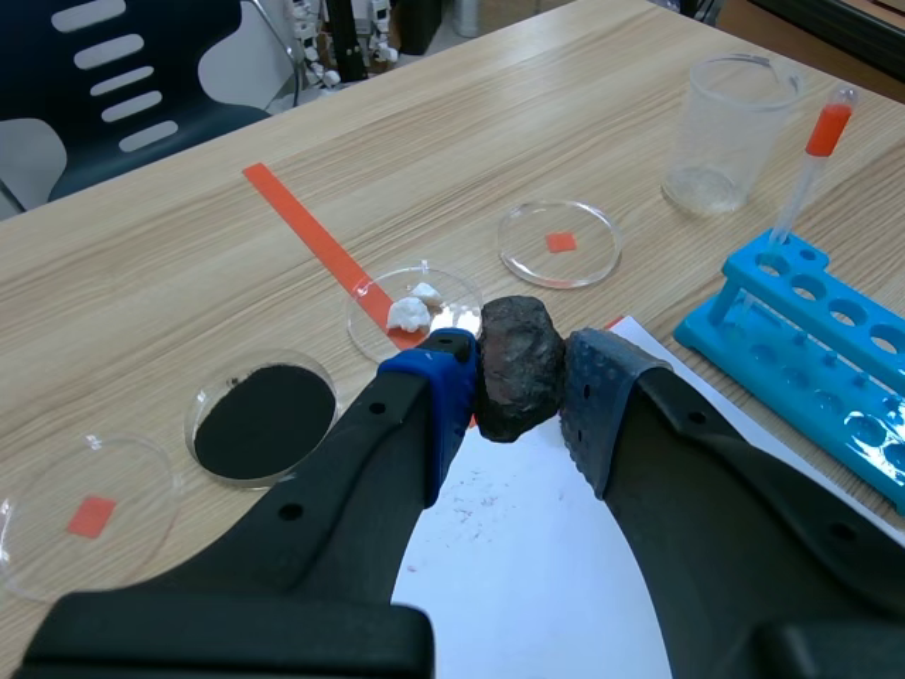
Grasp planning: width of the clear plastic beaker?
Approximately 6.2 centimeters
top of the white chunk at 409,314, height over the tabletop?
Approximately 1.5 centimeters
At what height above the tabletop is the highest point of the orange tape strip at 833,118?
Approximately 15.2 centimeters
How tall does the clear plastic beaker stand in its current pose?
Approximately 9.4 centimeters
